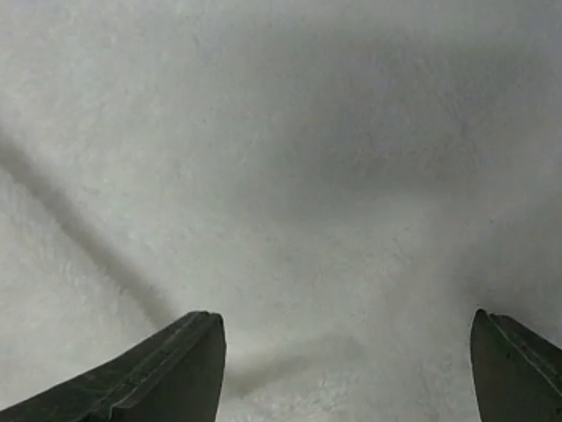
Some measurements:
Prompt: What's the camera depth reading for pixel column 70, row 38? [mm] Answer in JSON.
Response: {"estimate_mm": 158}

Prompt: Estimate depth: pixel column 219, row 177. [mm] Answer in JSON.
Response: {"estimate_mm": 177}

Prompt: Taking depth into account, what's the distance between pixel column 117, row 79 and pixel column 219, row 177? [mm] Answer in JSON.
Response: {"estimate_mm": 37}

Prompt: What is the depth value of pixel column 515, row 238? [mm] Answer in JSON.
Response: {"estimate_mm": 177}

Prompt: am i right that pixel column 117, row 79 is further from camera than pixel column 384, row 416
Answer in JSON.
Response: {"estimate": false}

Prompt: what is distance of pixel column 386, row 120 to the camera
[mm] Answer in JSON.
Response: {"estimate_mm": 161}

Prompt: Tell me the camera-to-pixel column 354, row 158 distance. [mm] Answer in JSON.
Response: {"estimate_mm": 168}

